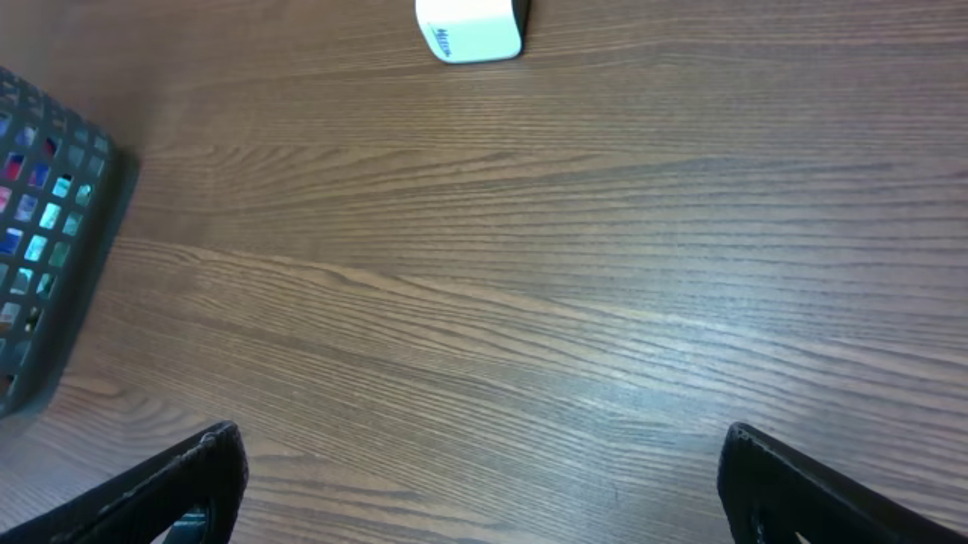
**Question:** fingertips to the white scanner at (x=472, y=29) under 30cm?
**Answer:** no

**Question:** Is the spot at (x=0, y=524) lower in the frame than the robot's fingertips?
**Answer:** yes

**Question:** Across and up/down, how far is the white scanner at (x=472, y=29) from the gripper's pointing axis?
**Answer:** 0.9cm left, 8.5cm up

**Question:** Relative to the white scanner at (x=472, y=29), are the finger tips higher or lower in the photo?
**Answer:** lower

